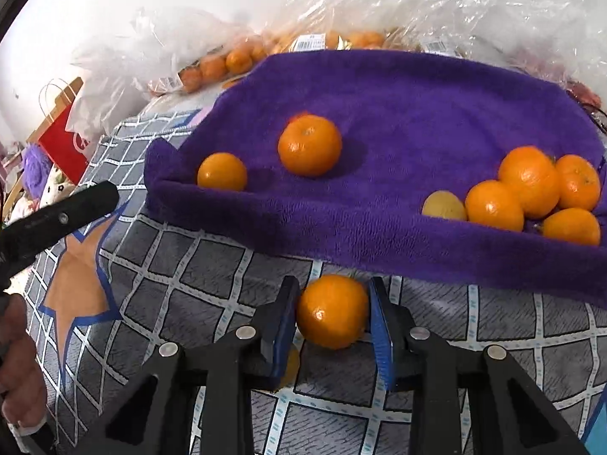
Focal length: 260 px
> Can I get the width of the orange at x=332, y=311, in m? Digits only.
0.030
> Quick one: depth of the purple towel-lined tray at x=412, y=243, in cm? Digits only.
10.9
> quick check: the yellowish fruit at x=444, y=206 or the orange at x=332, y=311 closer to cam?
orange
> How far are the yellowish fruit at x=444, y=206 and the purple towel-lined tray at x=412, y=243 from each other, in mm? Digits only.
31
